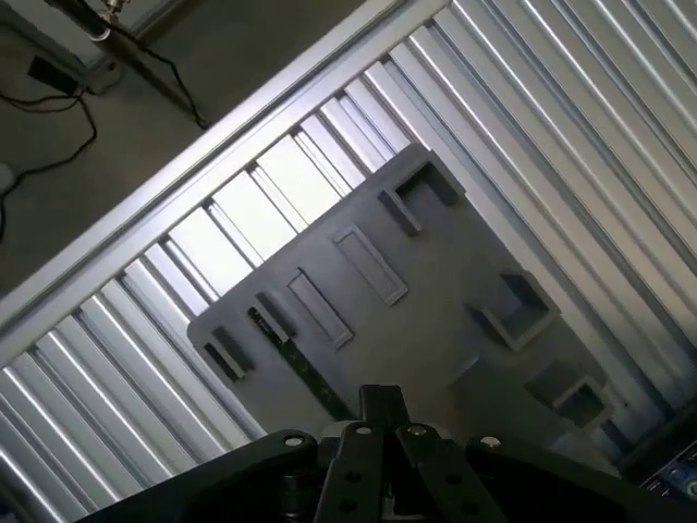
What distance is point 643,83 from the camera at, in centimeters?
30 centimeters

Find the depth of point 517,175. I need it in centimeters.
30 centimeters

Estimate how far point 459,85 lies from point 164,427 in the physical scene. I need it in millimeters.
316 millimeters

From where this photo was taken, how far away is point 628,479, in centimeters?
29 centimeters

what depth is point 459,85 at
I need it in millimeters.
299 millimeters

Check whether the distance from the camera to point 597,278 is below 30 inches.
Yes

